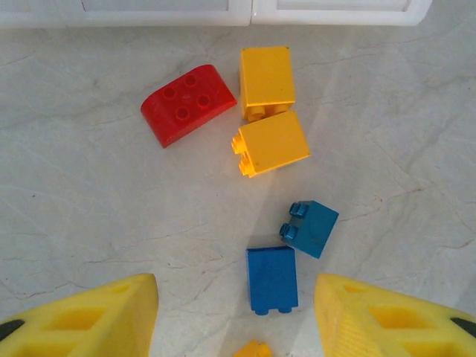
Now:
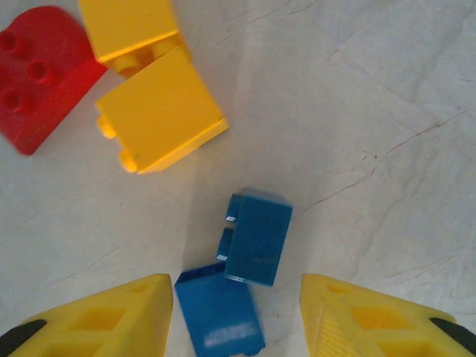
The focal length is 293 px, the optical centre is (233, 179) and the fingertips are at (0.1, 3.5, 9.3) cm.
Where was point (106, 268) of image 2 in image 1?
[195, 235]
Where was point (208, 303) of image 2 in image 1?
[267, 268]
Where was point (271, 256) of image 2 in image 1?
[322, 239]
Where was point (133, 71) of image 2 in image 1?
[260, 115]
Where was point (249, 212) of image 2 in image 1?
[315, 210]
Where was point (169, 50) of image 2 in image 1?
[286, 110]
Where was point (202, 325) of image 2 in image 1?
[259, 283]
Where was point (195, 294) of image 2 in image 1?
[260, 261]
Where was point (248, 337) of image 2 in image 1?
[286, 297]
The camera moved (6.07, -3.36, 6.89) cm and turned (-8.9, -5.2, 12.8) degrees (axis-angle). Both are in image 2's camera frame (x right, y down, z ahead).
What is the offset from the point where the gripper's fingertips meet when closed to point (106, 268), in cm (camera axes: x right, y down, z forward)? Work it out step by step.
Match in image 1: (195, 235)
Lens distortion: small
Without the rotation = (195, 235) rotated by (8.9, 5.2, -12.8) degrees = (230, 193)
Shift in x = 230 − 106 = 124 px
Pixels from centre = 230 − 233 = -3 px
Depth = (focal length × move right − pixels from centre × move ahead) ÷ shift = (293 × 6.07 − (-3) × 6.89) ÷ 124 = (1778.51 − (-20.67)) ÷ 124 = 1799.18 ÷ 124 = 14.5 cm
Right of the camera = (x − centre x) × depth ÷ focal length = (106 − 233) × 14.5 ÷ 293 = -6.3 cm
Down from the camera = (y − centre y) × depth ÷ focal length = (268 − 179) × 14.5 ÷ 293 = 4.4 cm
Offset = (right, down, depth) − fingertips = (-6.3, 4.4, 14.5) − (0.1, 3.5, 9.3) = (-6.4, 0.9, 5.2) cm
Between the fingers? no
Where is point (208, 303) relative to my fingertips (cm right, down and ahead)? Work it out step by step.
Match in image 1: (267, 268)
Lens distortion: small
Without the rotation = (267, 268) rotated by (8.9, 5.2, -12.8) degrees = (306, 209)
Shift in x = 306 − 208 = 98 px
Pixels from centre = 306 − 233 = 73 px
Depth = (focal length × move right − pixels from centre × move ahead) ÷ shift = (293 × 6.07 − 73 × 6.89) ÷ 98 = (1778.51 − 502.97) ÷ 98 = 1275.54 ÷ 98 = 13.0 cm
Right of the camera = (x − centre x) × depth ÷ focal length = (208 − 233) × 13.0 ÷ 293 = -1.1 cm
Down from the camera = (y − centre y) × depth ÷ focal length = (303 − 179) × 13.0 ÷ 293 = 5.5 cm
Offset = (right, down, depth) − fingertips = (-1.1, 5.5, 13.0) − (0.1, 3.5, 9.3) = (-1.2, 2.0, 3.7) cm
Between the fingers? no
